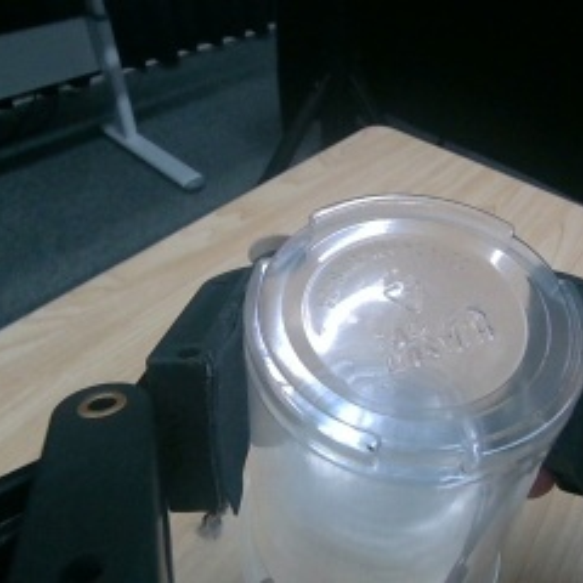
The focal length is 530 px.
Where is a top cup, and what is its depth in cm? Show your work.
Position in the image: (416, 365)
Edges: (248, 385), (576, 397)
Apparent span = √((576 − 248)² + (397 − 385)²) = 328 px
Physical span ≈ 4.8 cm
Depth = focal length × physical span ÷ apparent span = 530 × 4.8 ÷ 328 = 7.8 cm
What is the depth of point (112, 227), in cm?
140.6
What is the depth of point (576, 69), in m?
0.946
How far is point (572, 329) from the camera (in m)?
0.083
